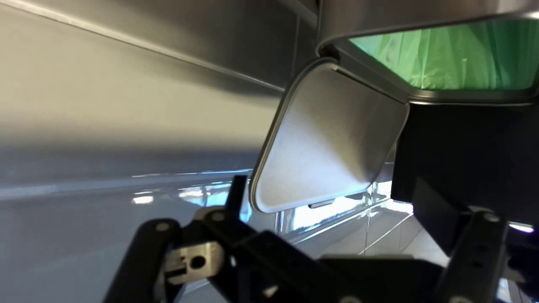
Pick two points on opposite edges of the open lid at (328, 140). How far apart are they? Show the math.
Physical size: about 11.1 cm
Endpoints: (291, 208), (360, 83)
Apparent size = sqrt((360 - 291)^2 + (208 - 83)^2) = 143 px
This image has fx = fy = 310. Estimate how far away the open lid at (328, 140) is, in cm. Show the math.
Depth = focal length * physical size / apparent size = 310 * 11.1 / 143 = 24.1 cm
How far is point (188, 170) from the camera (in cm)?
28.0
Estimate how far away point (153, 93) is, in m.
0.24
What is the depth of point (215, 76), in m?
0.29
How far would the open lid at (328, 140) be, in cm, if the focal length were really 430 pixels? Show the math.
Depth = focal length * physical size / apparent size = 430 * 11.1 / 143 = 33.4 cm
